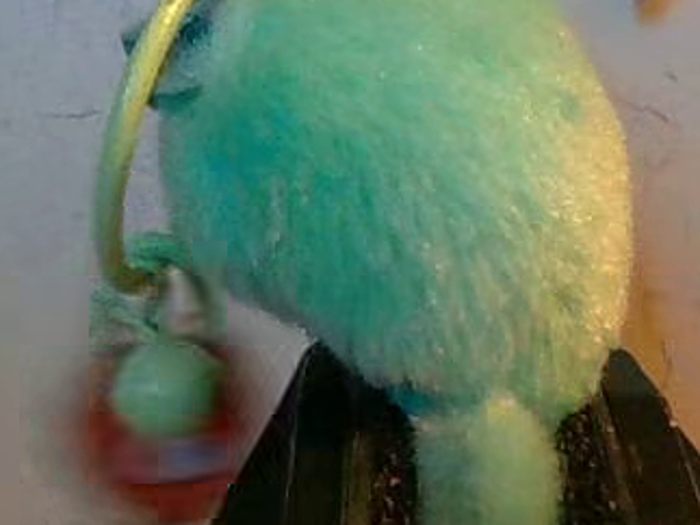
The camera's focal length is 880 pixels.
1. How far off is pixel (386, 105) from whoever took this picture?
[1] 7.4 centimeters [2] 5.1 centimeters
1
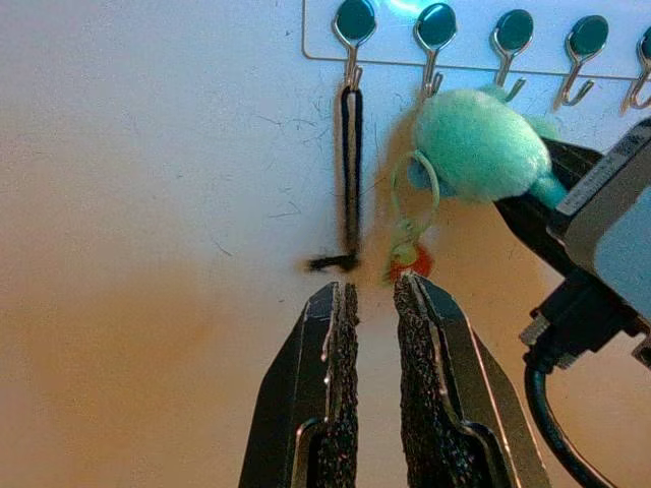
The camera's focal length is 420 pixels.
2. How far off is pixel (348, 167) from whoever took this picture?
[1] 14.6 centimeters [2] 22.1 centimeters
2
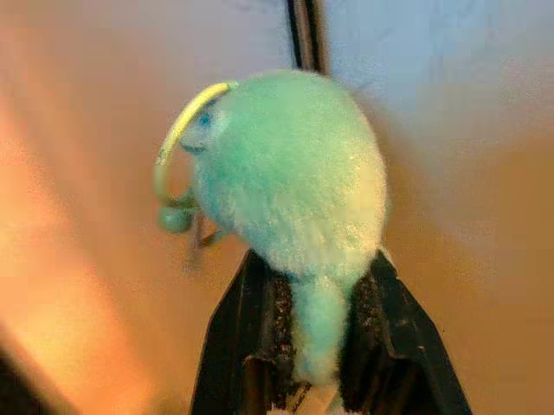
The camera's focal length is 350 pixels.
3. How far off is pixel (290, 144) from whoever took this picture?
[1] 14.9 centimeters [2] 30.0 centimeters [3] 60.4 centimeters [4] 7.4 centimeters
4
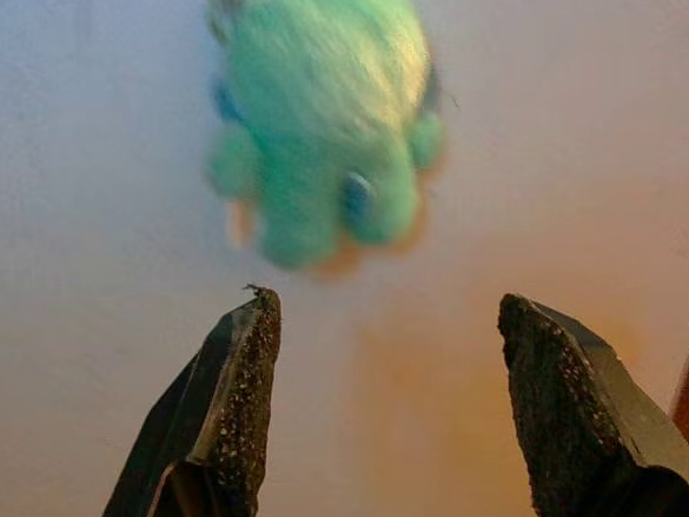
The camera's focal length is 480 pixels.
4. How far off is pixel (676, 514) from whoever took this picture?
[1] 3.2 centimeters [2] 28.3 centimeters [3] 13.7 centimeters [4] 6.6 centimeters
4
